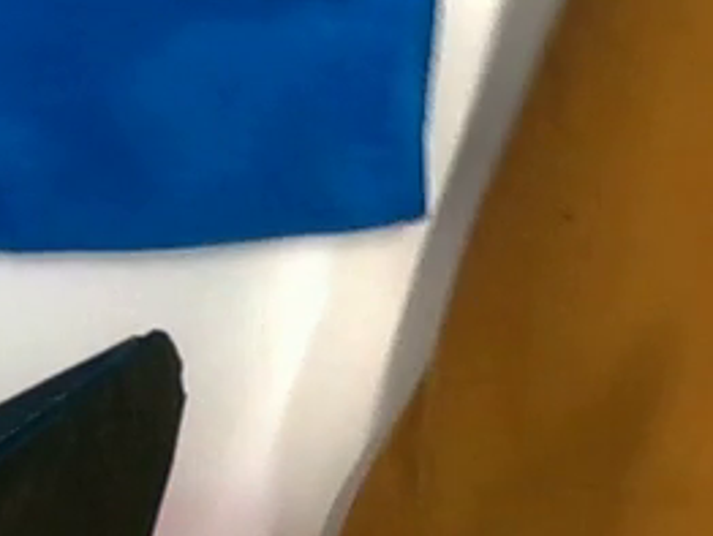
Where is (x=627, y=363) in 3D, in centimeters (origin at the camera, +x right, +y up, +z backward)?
(5.0, -1.8, -19.2)

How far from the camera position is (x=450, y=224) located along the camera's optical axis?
0.764ft

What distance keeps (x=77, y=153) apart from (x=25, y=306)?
3.6 centimetres

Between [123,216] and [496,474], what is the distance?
0.09 m

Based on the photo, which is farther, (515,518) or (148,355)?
(515,518)

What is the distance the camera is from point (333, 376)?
240 millimetres

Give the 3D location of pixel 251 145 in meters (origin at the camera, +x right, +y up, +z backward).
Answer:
(-0.020, 0.024, -0.212)

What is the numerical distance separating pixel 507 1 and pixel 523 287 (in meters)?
0.07

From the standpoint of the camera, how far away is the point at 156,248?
22.0 centimetres

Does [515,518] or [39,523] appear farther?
[515,518]

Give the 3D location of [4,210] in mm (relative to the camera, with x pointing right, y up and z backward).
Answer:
(-66, 11, -217)

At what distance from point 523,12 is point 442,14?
1.7 centimetres

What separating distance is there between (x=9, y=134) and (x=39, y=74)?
0.01 m

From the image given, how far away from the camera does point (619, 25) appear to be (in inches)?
6.84

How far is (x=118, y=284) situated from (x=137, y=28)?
54 millimetres

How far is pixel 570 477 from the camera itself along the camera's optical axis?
0.660 feet

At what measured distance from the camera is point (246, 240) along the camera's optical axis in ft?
0.73

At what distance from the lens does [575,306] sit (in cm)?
18.9

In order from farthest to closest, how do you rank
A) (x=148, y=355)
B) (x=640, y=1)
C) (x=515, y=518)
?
(x=515, y=518) → (x=640, y=1) → (x=148, y=355)

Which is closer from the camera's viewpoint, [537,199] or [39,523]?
[39,523]

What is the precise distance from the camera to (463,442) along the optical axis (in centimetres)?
20.4

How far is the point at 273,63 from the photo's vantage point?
20.8 centimetres

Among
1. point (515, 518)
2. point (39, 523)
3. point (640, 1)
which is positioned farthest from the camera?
point (515, 518)
